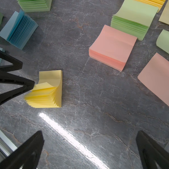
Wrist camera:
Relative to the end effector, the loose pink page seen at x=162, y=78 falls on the right.
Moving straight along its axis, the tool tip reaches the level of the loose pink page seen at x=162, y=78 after 11 centimeters.
